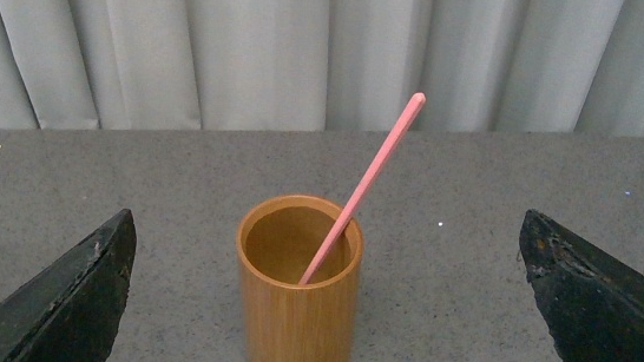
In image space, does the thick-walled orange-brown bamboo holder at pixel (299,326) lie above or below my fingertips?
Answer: The thick-walled orange-brown bamboo holder at pixel (299,326) appears below the fingertips in the picture.
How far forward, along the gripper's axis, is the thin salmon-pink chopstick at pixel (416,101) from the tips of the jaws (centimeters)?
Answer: I'd say 18 centimeters.
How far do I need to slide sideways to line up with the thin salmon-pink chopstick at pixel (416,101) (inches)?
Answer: Maybe 3 inches to the right.
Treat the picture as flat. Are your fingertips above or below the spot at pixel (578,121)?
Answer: The fingertips appear below the spot at pixel (578,121) in the picture.
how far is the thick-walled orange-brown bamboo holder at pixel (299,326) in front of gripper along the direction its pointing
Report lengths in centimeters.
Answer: 11 centimeters along the approach axis.
